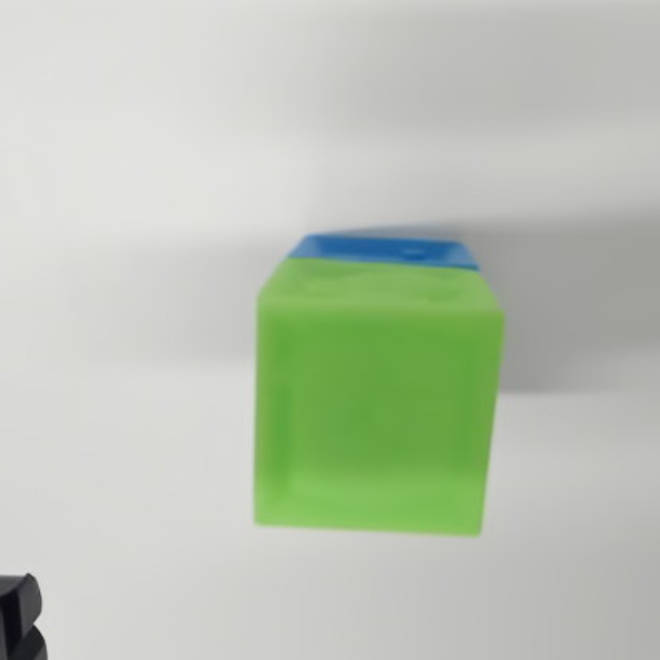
breadth of the small bright green plastic cube = 5.2 cm
